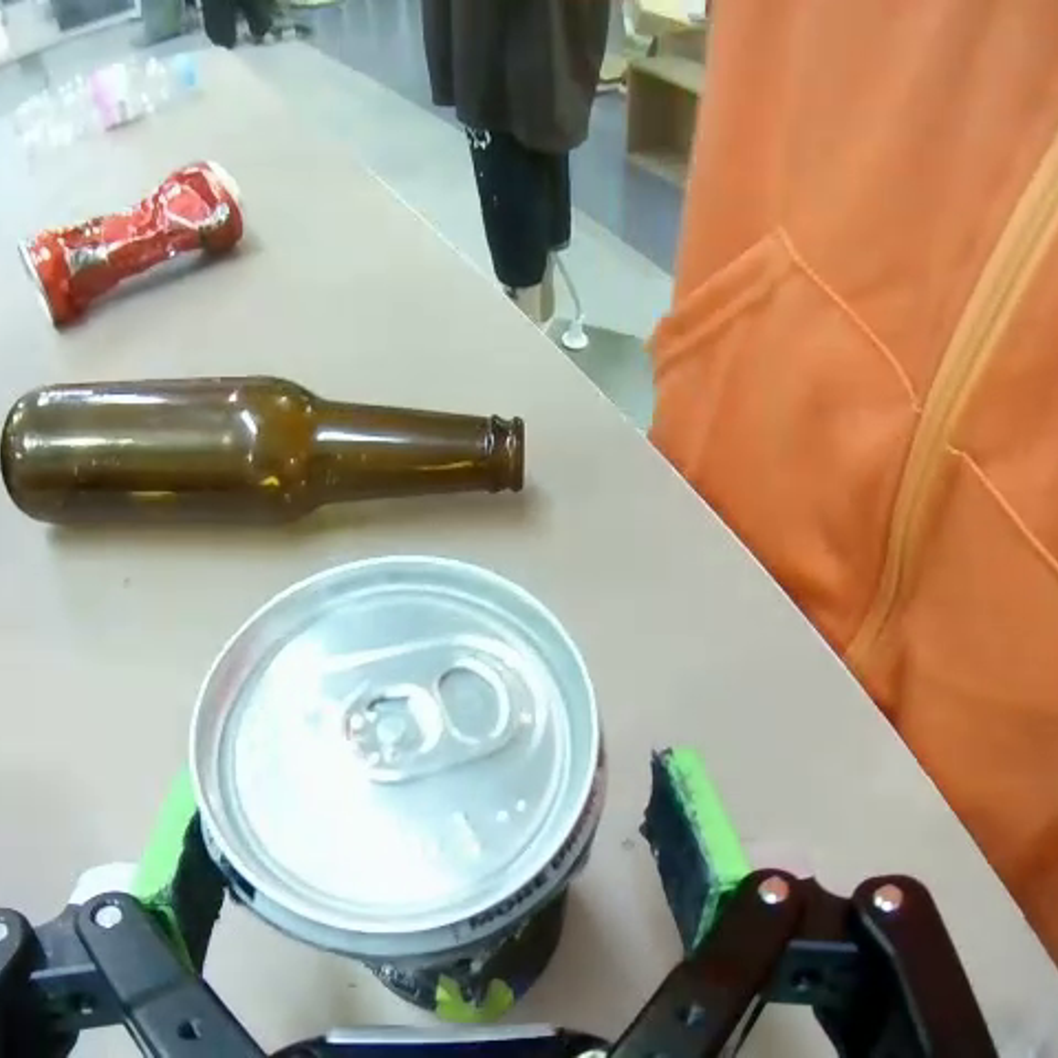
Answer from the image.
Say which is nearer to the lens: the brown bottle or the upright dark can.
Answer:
upright dark can
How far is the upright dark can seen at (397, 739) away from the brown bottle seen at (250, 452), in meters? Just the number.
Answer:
0.179
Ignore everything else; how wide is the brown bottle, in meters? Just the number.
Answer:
0.051
